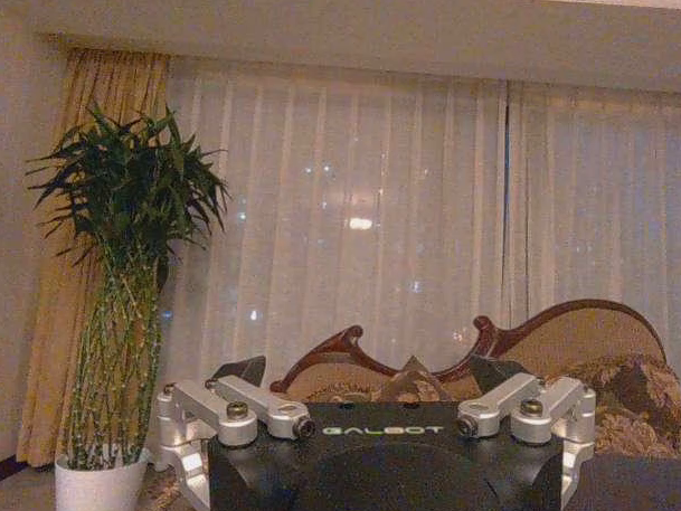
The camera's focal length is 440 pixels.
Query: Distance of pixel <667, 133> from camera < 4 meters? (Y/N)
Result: Y
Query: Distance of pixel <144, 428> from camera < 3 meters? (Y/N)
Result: Y
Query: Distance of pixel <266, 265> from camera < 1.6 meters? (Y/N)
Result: N
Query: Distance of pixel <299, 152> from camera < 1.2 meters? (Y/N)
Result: N
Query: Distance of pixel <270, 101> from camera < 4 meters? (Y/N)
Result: Y
